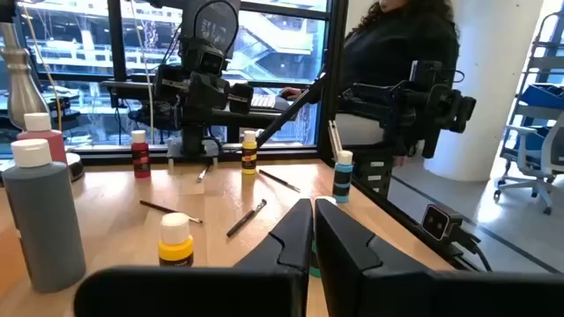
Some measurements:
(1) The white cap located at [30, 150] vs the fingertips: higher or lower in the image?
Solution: higher
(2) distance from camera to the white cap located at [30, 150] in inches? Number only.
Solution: 10.6
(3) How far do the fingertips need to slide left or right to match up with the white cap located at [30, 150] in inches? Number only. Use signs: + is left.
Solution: 10.0
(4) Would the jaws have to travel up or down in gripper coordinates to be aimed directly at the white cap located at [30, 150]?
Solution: down
